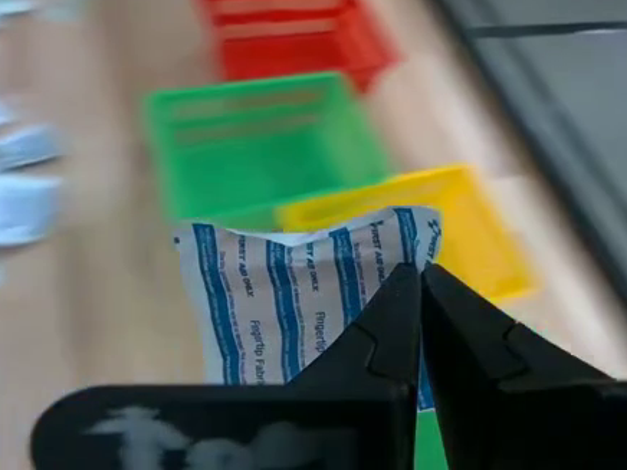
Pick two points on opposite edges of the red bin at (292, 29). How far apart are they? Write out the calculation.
Actual size ≈ 15.4 cm
Edge pixels: (213, 36), (384, 36)
Apparent size = 384 - 213 = 171 px
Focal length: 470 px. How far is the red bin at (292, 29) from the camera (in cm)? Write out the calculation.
Distance from the camera = focal length × actual size / apparent size = 470 × 15.4 / 171 = 42.3 cm
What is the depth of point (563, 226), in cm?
45.4
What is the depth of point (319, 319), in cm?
12.5
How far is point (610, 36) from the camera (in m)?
2.319
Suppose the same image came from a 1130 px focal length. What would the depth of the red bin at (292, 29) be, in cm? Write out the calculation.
Distance from the camera = focal length × actual size / apparent size = 1130 × 15.4 / 171 = 101.8 cm
